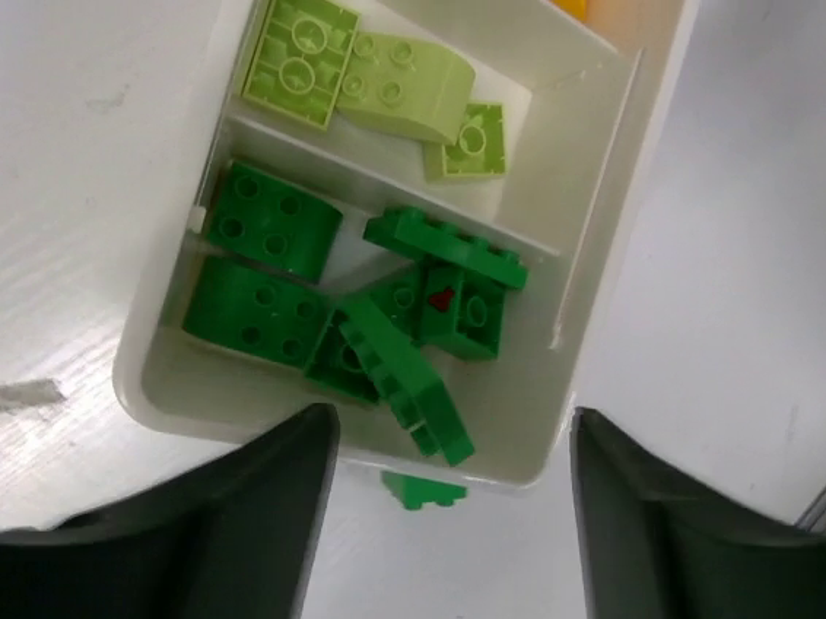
If a vertical crop line were drawn between the small dark green lego at (267, 219) and the long dark green lego at (403, 232), which side, left or right, should you keep to retain the small dark green lego at (267, 219)?
left

If the arms must not cross, with one working from the image's left and the other from its right, which object goes to the right arm, the small dark green lego at (267, 219) or the long dark green lego at (403, 232)?
the long dark green lego

